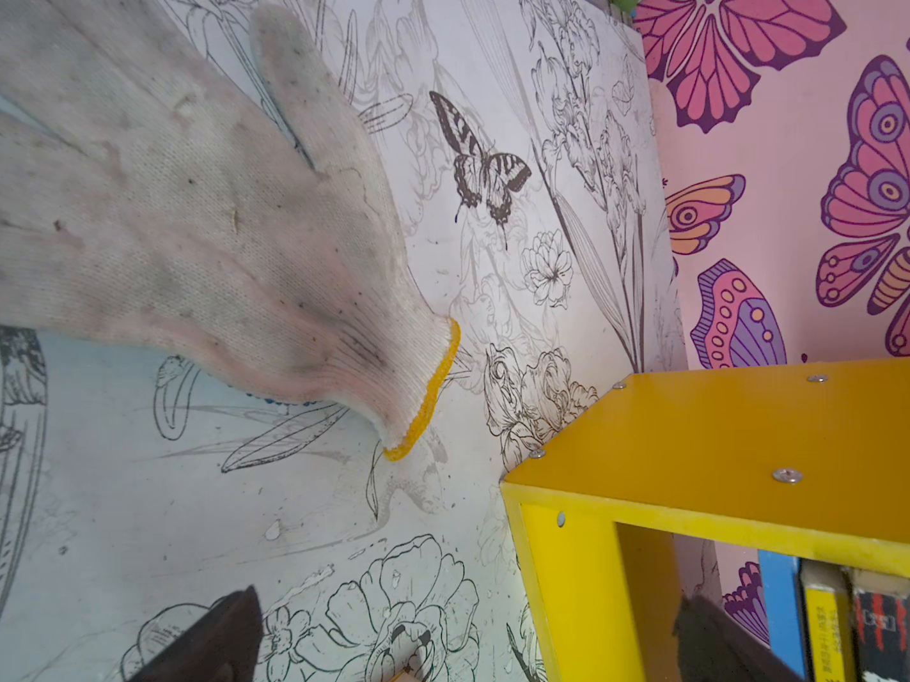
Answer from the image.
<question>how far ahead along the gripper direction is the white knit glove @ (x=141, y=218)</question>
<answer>3.1 in</answer>
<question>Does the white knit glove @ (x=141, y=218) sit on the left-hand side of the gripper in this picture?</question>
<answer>yes</answer>
